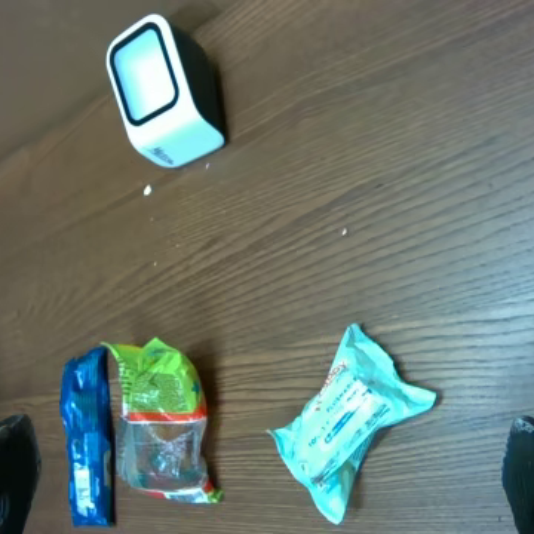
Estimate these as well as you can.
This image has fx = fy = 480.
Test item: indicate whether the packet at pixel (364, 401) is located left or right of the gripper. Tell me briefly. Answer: Right!
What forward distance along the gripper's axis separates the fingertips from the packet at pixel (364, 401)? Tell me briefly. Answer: 19.6 centimeters more.
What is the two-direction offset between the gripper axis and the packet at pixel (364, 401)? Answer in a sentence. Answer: You'd move 6.6 centimeters right and 15.6 centimeters down.
